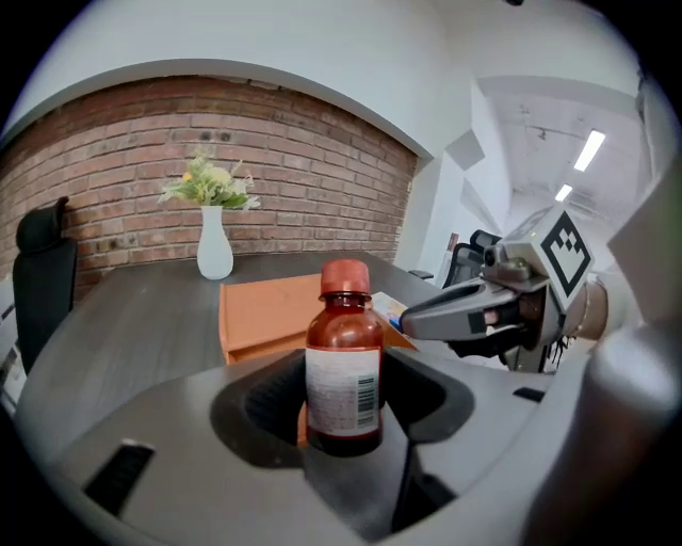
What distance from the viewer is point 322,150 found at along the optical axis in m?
0.567

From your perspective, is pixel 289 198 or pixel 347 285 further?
pixel 289 198

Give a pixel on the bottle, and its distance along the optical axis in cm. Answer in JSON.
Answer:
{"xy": [344, 373], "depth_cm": 6.8}

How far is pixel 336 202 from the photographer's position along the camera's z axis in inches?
27.70

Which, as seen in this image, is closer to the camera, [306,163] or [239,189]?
[239,189]

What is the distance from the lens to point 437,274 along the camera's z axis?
4.073 ft

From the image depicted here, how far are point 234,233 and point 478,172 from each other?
2.189m

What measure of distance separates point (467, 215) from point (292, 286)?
228.1cm

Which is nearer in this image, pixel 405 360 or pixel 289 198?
pixel 405 360

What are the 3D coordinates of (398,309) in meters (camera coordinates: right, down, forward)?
(0.133, 0.084, 0.367)

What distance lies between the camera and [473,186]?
4.208ft

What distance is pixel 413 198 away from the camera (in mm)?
943

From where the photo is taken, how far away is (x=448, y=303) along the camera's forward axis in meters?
0.127

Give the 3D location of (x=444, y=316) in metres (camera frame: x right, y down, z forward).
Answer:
(0.084, 0.034, 0.116)

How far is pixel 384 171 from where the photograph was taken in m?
0.775

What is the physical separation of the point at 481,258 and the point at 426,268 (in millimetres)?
412

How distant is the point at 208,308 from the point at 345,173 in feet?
2.381

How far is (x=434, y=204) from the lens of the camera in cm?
84.1
